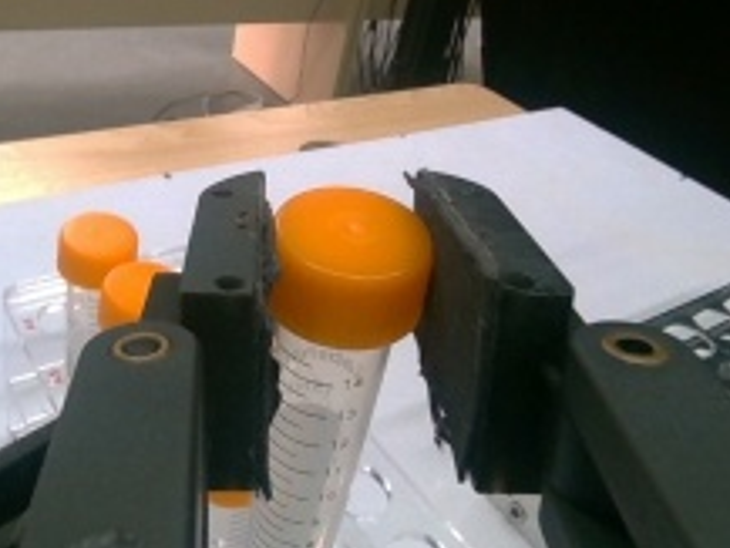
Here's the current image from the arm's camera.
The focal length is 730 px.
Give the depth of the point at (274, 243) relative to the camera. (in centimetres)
It's 9.8cm away.
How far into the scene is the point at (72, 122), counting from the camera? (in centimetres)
Depth: 181.5cm.
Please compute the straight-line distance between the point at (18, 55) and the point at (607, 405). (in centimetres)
roughly 236.4cm
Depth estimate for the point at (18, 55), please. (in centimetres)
That's 206.3cm.
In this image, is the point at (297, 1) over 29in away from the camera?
yes
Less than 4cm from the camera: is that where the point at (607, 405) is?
no
